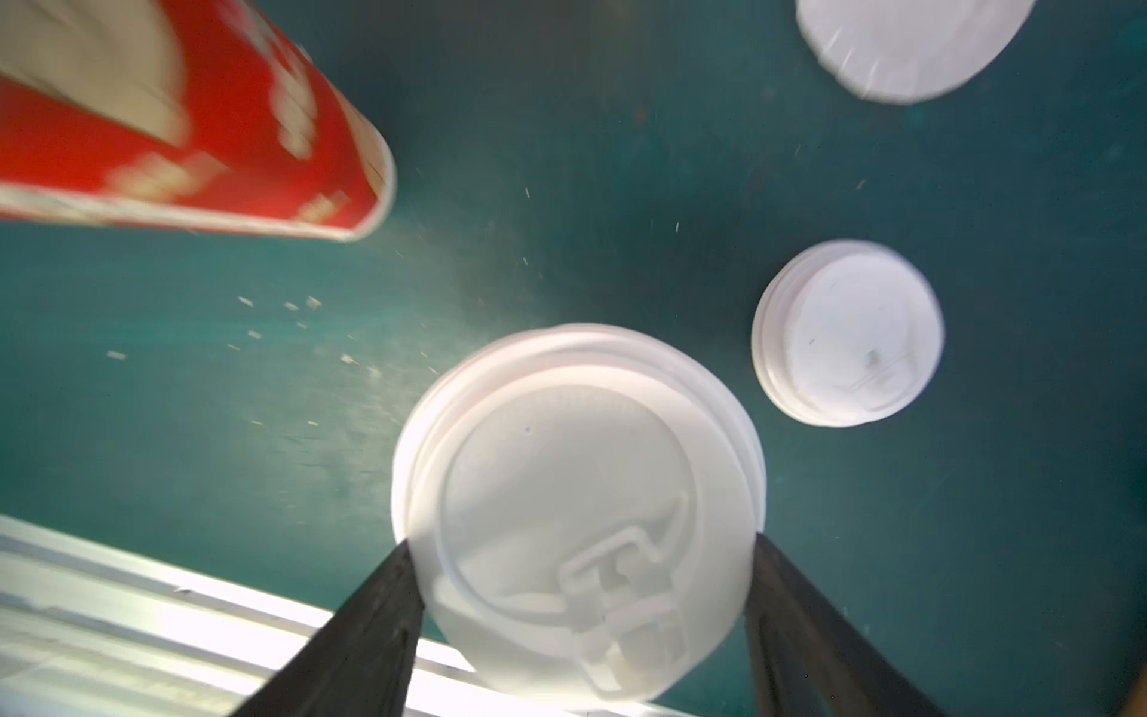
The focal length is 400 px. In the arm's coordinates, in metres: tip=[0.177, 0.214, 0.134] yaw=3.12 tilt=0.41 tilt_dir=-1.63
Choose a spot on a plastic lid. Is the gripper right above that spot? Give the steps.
Plastic lid: at (560, 460)
Where the gripper would land: (574, 572)
Offset right in the image ≈ -0.004 m
Offset up in the image ≈ 0.028 m
Image right, in the arm's axes = (cos(yaw), sin(yaw)) = (cos(3.12), sin(3.12)) = (-1.000, 0.022)
Image up, in the arm's axes = (-sin(yaw), cos(yaw)) = (-0.022, -1.000)
Move = offset right × image right + offset up × image up = -0.004 × (-1.000, 0.022) + 0.028 × (-0.022, -1.000) = (0.003, -0.028) m
New position = tip + move = (0.177, 0.214) + (0.003, -0.028) = (0.180, 0.186) m
Length of the move = √(0.003² + (-0.028)²) = 0.028 m
Lined up (within 0.02 m)? 0.028 ≥ 0.02, so no
